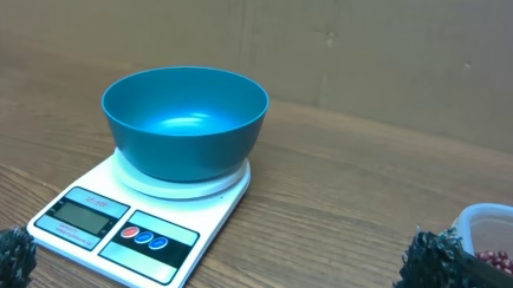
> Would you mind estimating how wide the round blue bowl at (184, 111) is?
13.6 cm
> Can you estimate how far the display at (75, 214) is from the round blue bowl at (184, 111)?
17.7 cm
